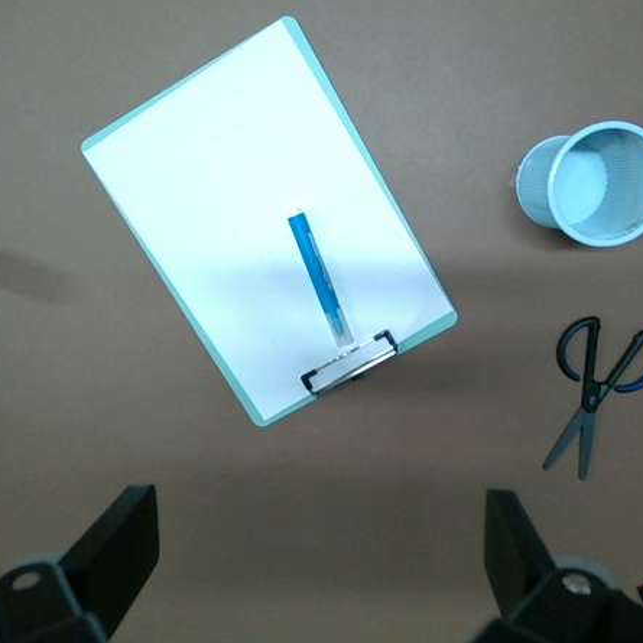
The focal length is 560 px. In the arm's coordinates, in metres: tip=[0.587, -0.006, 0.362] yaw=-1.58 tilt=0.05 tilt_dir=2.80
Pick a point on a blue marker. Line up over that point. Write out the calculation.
Blue marker: pixel (304, 236)
Spot straight below the gripper: (354, 301)
Offset right in the picture ≈ -0.044 m
Offset up in the picture ≈ 0.062 m
Picture right, in the arm's axes = (cos(yaw), sin(yaw)) = (cos(-1.58), sin(-1.58)) = (-0.009, -1.000)
Picture up, in the arm's axes = (-sin(yaw), cos(yaw)) = (1.000, -0.009)
Move = offset right · picture right + offset up · picture up = -0.044 · (-0.009, -1.000) + 0.062 · (1.000, -0.009) = (0.062, 0.043) m
Goal = tip + move = (0.587, -0.006) + (0.062, 0.043) = (0.649, 0.037) m
Length of the move = √(0.062² + 0.043²) = 0.075 m
Lined up before moving (within 0.02 m)? 0.075 ≥ 0.02, so no
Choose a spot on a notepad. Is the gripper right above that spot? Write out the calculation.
Notepad: pixel (249, 145)
Spot straight below the gripper: (354, 301)
Offset right in the picture ≈ -0.091 m
Offset up in the picture ≈ 0.142 m
Picture right, in the arm's axes = (cos(yaw), sin(yaw)) = (cos(-1.58), sin(-1.58)) = (-0.009, -1.000)
Picture up, in the arm's axes = (-sin(yaw), cos(yaw)) = (1.000, -0.009)
Move = offset right · picture right + offset up · picture up = -0.091 · (-0.009, -1.000) + 0.142 · (1.000, -0.009) = (0.143, 0.090) m
Goal = tip + move = (0.587, -0.006) + (0.143, 0.090) = (0.730, 0.084) m
Length of the move = √(0.143² + 0.090²) = 0.169 m
Lined up (within 0.02 m)? 0.169 ≥ 0.02, so no
